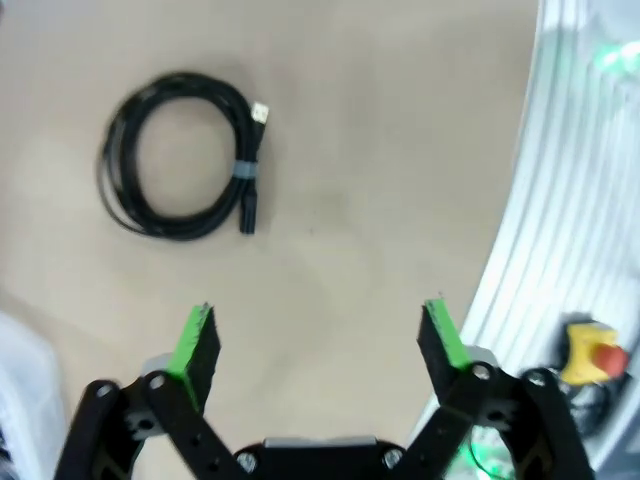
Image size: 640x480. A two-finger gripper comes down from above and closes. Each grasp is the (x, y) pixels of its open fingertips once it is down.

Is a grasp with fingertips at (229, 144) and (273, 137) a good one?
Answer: Yes

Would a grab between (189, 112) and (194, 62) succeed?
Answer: Yes

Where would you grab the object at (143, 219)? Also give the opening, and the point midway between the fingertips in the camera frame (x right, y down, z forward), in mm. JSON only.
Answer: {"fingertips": [[217, 176], [269, 168]], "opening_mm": 41, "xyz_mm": [-58, -56, 269]}

